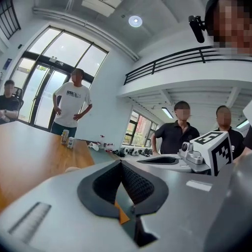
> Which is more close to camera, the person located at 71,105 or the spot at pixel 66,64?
The person located at 71,105.
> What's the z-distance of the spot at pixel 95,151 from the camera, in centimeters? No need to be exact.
Approximately 254 cm.
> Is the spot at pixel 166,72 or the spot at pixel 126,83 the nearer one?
The spot at pixel 166,72.
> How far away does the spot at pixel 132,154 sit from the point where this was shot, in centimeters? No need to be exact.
Approximately 371 cm.
